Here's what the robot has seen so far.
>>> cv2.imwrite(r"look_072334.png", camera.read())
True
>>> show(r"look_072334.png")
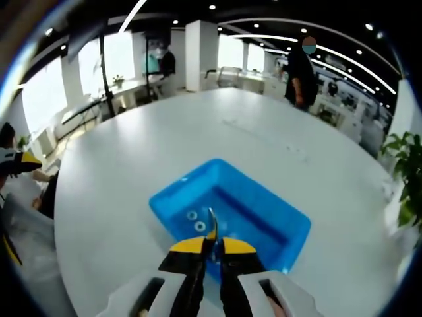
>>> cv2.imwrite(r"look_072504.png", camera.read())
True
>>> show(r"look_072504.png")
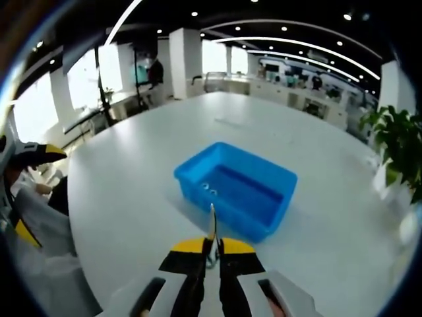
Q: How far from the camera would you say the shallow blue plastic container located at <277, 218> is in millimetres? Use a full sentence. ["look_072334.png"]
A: The picture puts the shallow blue plastic container located at <277, 218> at a depth of 167 mm.
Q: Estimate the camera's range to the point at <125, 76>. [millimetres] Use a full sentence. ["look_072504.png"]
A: The distance between the lens and the point at <125, 76> is 2673 mm.
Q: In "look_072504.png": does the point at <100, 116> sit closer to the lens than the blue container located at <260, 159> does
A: No
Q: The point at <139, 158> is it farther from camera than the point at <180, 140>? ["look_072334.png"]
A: No
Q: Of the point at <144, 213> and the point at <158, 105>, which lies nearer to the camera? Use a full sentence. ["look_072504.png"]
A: Comparing how far the point at <144, 213> and the point at <158, 105> are from the camera, the nearer is the point at <144, 213>.
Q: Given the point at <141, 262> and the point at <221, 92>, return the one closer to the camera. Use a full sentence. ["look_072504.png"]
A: When the point at <141, 262> and the point at <221, 92> are compared by distance to the camera, the closer is the point at <141, 262>.
